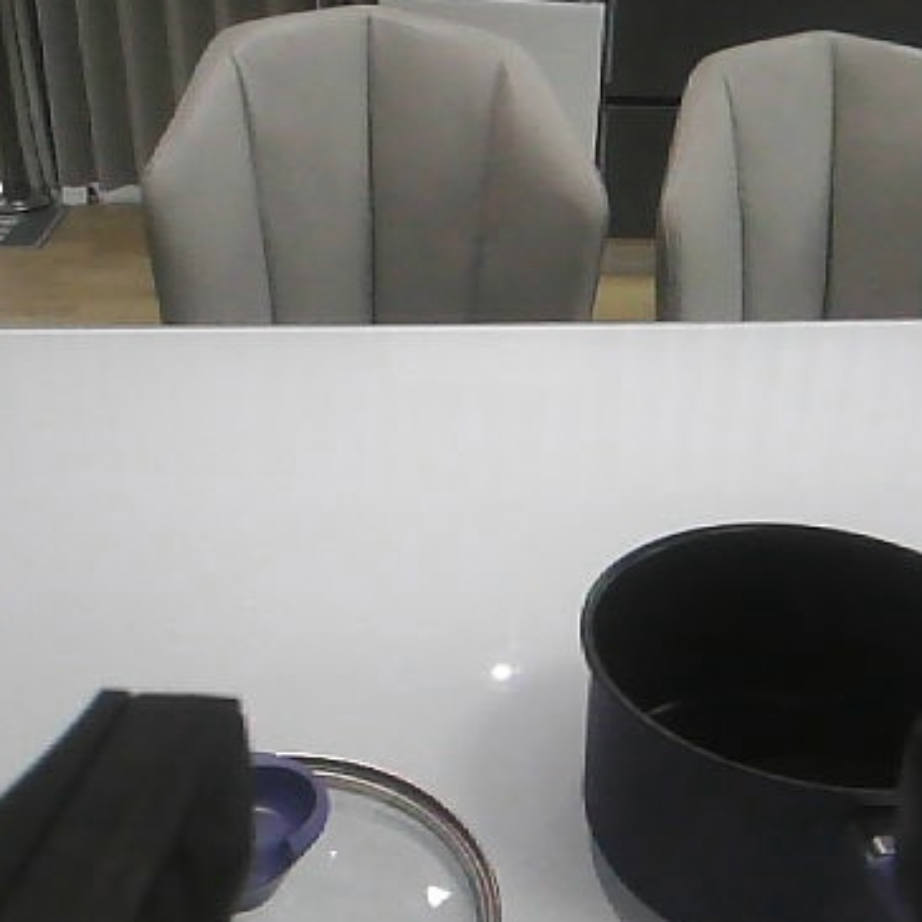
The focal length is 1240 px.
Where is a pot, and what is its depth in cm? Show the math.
Position in the image: (811, 730)
Edges: (662, 917), (894, 545)
Size in pixels = sqrt((894 - 662)^2 + (917 - 545)^2) = 438 px
Actual size: about 17.2 cm
Distance from the camera = focal length * actual size / size in pixels = 1240 * 17.2 / 438 = 48.7 cm
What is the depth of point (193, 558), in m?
0.636
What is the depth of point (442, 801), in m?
0.485
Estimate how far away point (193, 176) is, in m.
1.247
